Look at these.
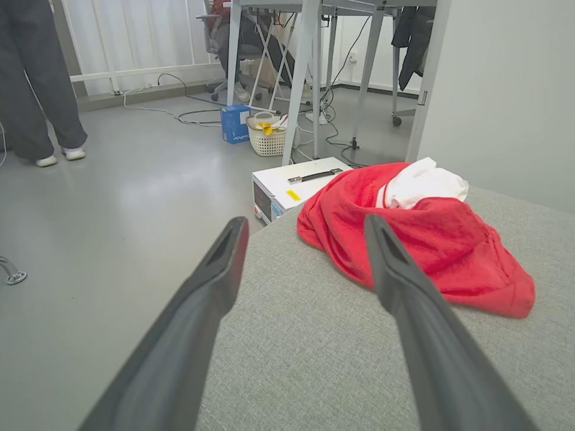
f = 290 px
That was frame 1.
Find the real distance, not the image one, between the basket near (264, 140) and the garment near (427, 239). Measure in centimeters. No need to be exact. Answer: 118
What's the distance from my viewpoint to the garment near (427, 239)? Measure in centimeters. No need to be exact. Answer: 27
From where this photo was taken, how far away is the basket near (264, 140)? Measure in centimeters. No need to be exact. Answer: 136
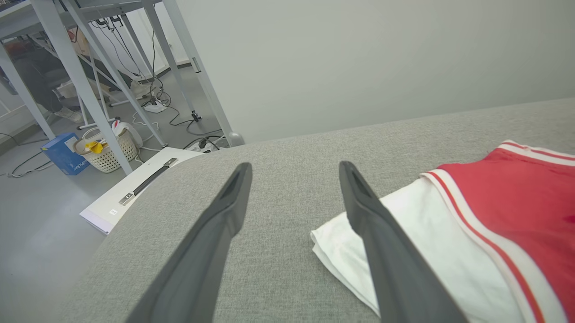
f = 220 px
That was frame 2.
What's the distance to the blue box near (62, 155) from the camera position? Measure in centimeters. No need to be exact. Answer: 103
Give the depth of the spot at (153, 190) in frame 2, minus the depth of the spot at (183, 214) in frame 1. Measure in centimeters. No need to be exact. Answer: -76
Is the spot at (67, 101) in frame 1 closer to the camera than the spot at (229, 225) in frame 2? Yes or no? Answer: no
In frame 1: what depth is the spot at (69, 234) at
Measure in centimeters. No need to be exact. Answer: 97
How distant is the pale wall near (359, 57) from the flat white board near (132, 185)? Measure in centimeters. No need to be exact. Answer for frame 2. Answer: 68
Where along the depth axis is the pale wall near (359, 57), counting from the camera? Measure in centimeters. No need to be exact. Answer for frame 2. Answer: 44
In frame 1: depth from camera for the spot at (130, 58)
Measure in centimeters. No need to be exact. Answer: 223
